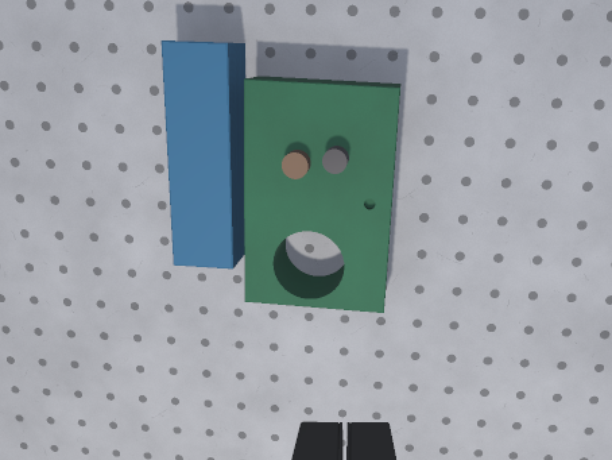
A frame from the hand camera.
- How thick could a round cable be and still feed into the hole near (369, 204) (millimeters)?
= 6
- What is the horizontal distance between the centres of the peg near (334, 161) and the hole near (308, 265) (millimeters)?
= 66
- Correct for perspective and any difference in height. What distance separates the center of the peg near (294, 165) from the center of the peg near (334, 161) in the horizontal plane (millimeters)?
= 22
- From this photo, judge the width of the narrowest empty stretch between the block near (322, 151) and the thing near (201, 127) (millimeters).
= 7
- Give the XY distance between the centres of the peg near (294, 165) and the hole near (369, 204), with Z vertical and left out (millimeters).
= 47
